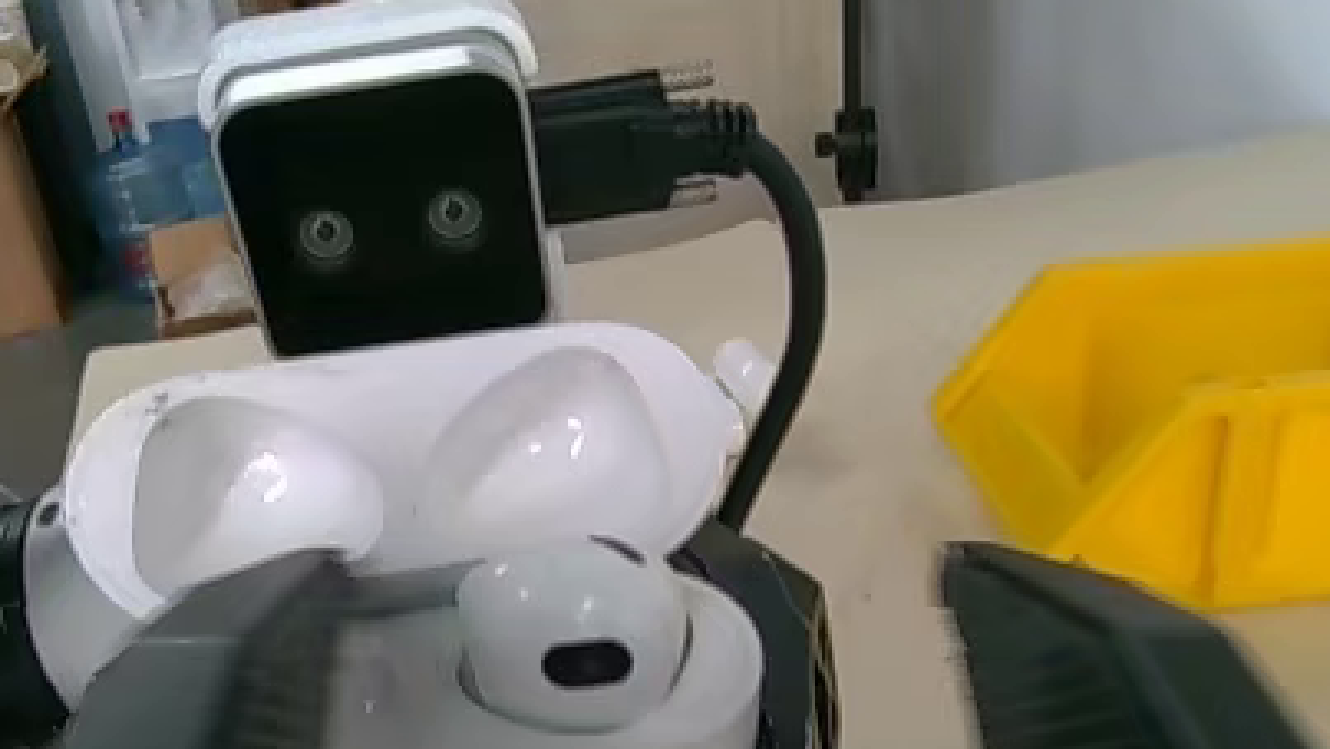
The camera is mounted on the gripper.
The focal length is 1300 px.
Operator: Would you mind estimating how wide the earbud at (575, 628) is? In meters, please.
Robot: 0.016 meters
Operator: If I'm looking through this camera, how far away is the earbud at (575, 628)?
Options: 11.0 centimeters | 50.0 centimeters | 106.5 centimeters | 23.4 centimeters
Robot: 11.0 centimeters
